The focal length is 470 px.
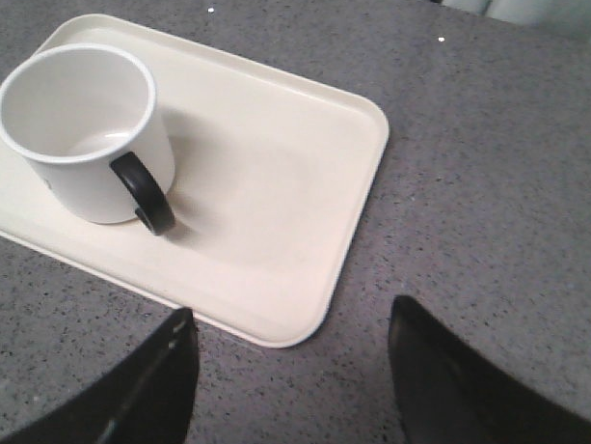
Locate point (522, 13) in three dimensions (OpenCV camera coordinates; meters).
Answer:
(0.224, -0.206, 0.471)

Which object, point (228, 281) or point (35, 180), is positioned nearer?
point (228, 281)

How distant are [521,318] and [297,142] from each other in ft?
0.686

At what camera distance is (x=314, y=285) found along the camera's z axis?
332mm

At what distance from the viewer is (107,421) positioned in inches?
2.72

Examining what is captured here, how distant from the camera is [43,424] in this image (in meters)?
0.069

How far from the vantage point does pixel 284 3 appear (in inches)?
18.60

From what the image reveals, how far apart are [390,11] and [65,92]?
1.062ft

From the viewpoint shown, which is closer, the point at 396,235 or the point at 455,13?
the point at 396,235

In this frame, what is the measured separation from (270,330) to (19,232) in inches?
7.48

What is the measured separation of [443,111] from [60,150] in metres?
0.310

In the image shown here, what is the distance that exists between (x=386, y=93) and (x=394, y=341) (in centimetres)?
34.9

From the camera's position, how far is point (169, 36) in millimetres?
423

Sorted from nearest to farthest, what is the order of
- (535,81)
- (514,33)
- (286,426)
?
1. (286,426)
2. (535,81)
3. (514,33)

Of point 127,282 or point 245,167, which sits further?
point 245,167

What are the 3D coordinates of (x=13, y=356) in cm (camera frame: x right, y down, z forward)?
(-17.6, 8.4, 30.0)

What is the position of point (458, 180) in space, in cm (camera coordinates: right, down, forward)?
(13.1, -3.3, 38.4)

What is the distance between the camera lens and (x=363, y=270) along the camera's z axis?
342 mm

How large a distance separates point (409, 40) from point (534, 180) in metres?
0.178

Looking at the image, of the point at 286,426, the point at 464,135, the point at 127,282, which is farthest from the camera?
the point at 464,135

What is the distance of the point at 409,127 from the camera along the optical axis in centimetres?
40.7

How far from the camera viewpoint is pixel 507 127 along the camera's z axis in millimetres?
414

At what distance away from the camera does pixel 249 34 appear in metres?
0.448
